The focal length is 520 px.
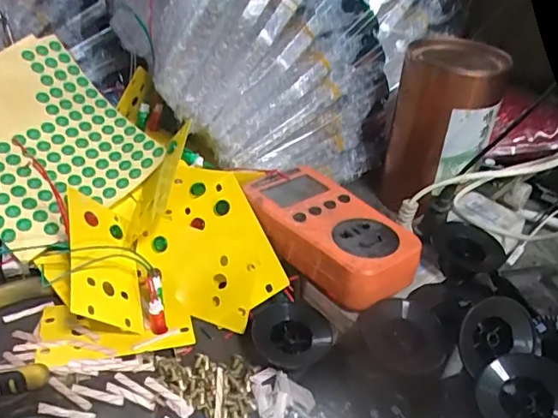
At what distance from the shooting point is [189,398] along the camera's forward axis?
0.974 ft

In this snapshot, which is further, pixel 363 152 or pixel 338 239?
pixel 363 152

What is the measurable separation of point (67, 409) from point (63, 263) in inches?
4.14

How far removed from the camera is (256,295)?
34.0 cm

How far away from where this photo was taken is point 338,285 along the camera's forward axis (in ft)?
1.032

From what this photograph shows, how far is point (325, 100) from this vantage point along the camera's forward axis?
44.9 centimetres

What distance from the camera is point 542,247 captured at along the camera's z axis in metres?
0.440

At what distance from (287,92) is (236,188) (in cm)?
10.8

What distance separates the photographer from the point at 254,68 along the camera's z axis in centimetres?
40.9

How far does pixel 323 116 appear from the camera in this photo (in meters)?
0.458

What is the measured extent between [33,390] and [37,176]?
152 millimetres

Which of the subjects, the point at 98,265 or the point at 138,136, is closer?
the point at 98,265

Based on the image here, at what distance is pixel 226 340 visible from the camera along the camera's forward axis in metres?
0.336

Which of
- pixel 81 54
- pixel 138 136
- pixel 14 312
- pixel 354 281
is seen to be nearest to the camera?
pixel 354 281

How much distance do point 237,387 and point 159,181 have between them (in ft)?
0.561

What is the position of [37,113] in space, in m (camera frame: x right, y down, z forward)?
(-0.188, -0.074, 0.400)

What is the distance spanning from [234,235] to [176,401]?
0.351 feet

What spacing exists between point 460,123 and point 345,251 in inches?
6.66

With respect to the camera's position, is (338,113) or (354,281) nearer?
(354,281)

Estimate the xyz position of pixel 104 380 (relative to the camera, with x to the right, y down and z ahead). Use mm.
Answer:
(-104, 102, 305)

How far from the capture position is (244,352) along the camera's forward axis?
323mm

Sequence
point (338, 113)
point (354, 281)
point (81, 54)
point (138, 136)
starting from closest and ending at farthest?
point (354, 281), point (138, 136), point (338, 113), point (81, 54)

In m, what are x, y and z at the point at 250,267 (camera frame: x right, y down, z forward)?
(-0.019, 0.039, 0.338)
